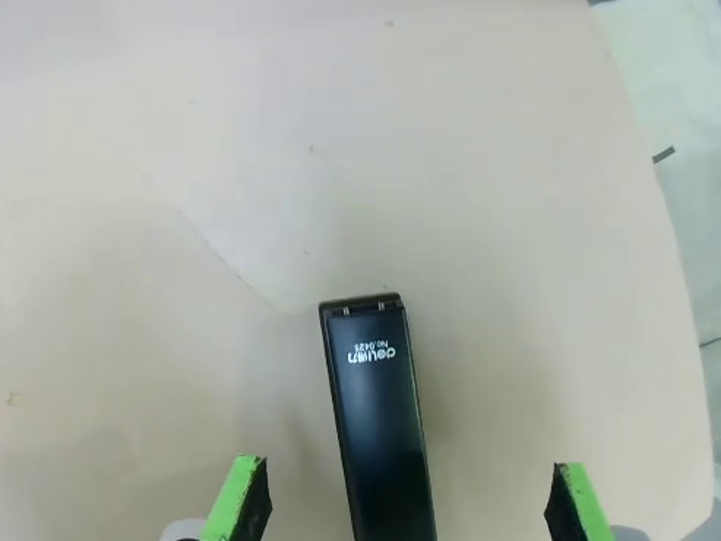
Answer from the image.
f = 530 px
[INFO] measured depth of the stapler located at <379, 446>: 175 millimeters.
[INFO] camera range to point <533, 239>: 219 millimeters.
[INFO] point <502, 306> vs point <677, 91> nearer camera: Point <502, 306>.
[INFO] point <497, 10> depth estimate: 212 millimeters.
